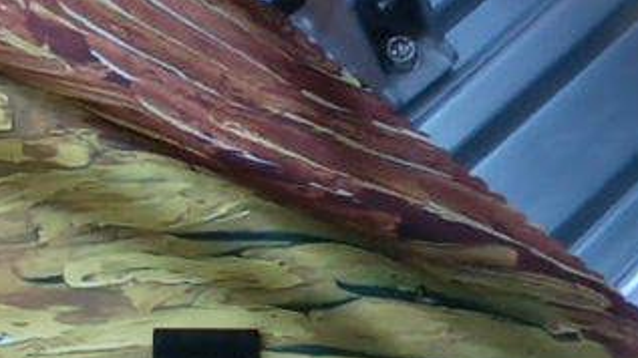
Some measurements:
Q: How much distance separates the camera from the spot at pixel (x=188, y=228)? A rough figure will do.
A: 10 inches
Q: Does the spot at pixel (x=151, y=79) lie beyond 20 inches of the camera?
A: no
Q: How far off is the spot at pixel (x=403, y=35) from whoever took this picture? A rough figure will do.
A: 11 inches
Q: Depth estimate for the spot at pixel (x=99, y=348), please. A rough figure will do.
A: 10 inches
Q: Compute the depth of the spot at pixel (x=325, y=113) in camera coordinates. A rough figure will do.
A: 11 inches
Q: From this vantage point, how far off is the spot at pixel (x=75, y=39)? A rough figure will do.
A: 11 inches
